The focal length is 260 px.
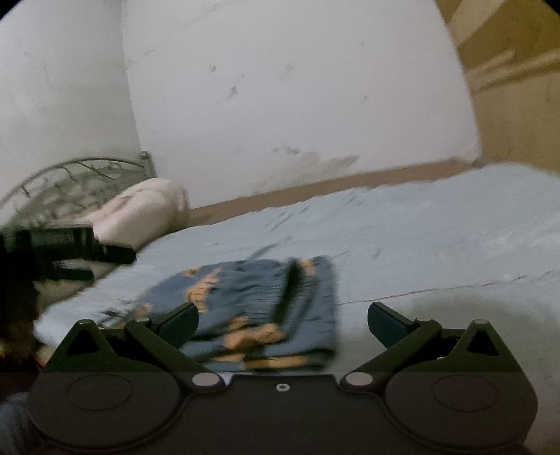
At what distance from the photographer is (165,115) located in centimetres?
165.5

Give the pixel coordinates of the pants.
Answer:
(259, 308)

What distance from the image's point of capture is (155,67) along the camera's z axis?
151.7 centimetres

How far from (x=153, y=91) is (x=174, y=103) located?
280 mm

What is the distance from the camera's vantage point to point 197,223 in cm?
121.5

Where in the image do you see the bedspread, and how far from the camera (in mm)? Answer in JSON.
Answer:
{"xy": [420, 238], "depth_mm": 311}

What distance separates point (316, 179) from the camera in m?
1.490

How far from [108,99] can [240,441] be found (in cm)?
231.2

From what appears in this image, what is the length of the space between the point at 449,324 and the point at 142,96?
7.624 ft

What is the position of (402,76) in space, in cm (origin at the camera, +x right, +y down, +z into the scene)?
(63.1, -86.7, 107.8)

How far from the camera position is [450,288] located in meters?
0.184

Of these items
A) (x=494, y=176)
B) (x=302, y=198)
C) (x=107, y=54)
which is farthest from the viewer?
(x=107, y=54)

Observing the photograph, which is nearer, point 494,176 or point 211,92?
point 494,176

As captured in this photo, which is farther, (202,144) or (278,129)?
(202,144)

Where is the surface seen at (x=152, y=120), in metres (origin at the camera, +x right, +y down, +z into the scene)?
(-1.030, -0.947, 1.713)

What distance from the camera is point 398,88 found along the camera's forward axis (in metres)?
1.112

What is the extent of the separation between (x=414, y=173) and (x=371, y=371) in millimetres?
1150

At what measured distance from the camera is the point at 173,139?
171.3 cm

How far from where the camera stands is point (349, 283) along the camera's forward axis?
0.848 feet
